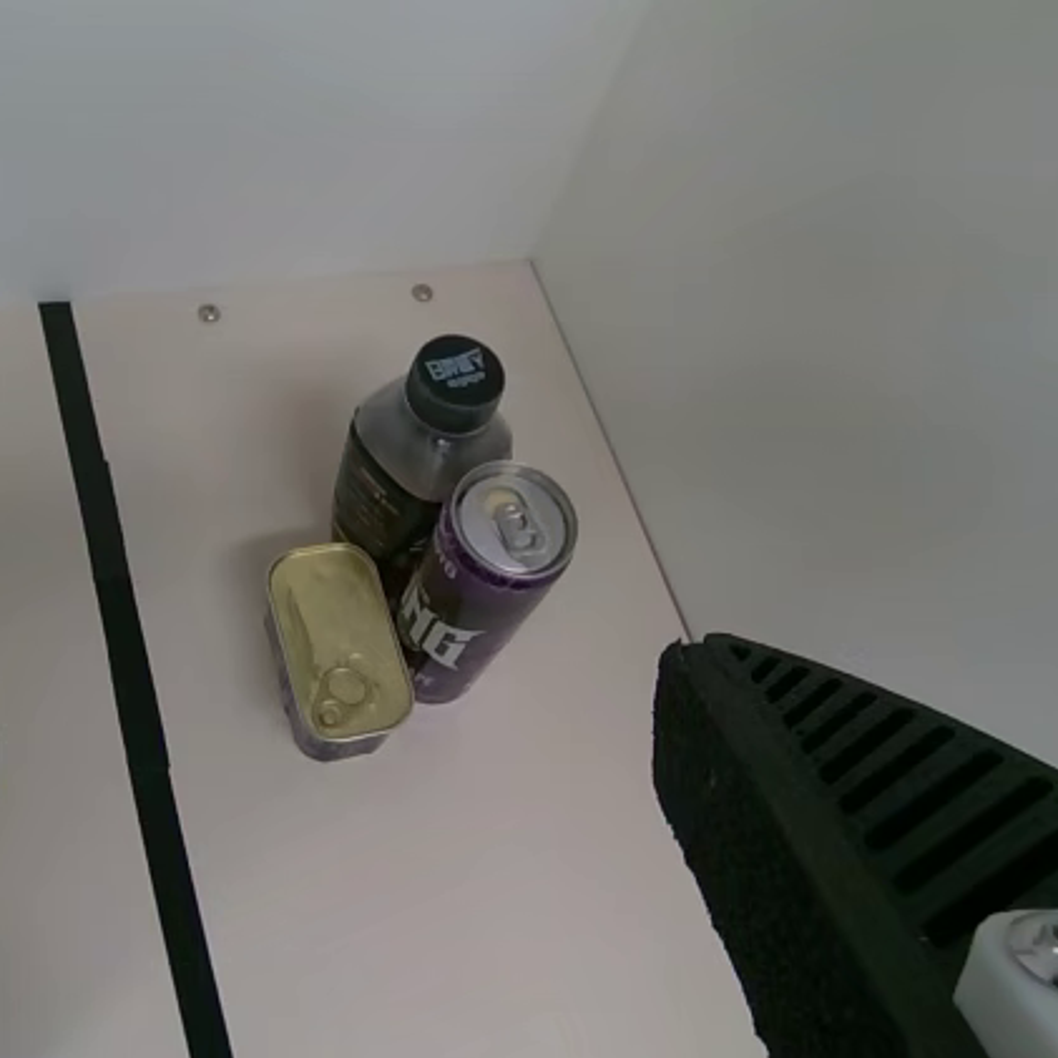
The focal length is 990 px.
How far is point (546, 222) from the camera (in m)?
0.647
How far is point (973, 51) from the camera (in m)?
0.350
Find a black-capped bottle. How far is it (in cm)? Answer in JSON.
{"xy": [430, 425], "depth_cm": 42.0}
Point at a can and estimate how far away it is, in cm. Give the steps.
Location: (508, 529)
Endpoints: (425, 558), (528, 610)
Apparent size = √((528 - 425)² + (610 - 558)²) = 115 px
True size ≈ 4.9 cm
Depth = focal length × true size / apparent size = 990 × 4.9 / 115 = 42.2 cm
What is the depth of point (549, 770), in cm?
52.3
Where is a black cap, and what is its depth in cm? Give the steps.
Location: (453, 383)
Endpoints: (436, 429), (474, 341)
Apparent size = √((474 - 436)² + (429 - 341)²) = 96 px
True size ≈ 4.1 cm
Depth = focal length × true size / apparent size = 990 × 4.1 / 96 = 42.3 cm
